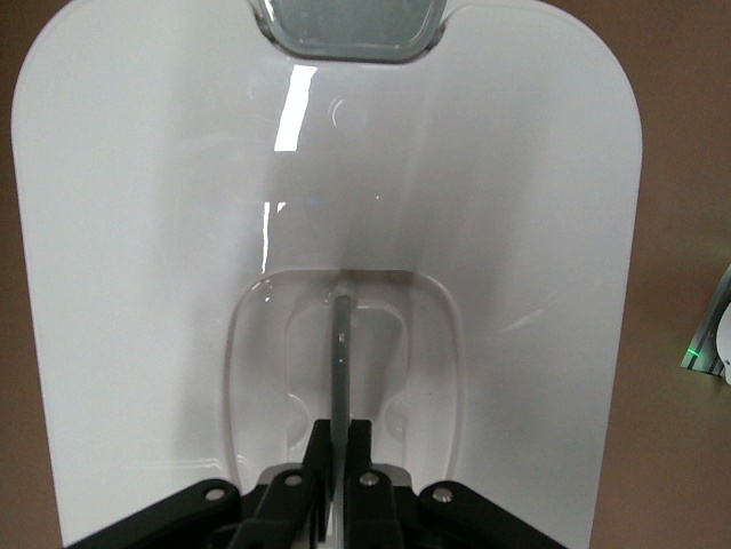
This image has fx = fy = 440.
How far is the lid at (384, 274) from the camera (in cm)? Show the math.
Real span ≈ 24.4 cm
Edge pixels: (27, 274), (627, 274)
Apparent span = 627 − 27 = 600 px
Depth = focal length × real span / apparent span = 440 × 24.4 / 600 = 17.9 cm
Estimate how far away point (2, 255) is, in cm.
41.8
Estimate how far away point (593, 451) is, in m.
0.209
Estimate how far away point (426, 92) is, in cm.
17.1
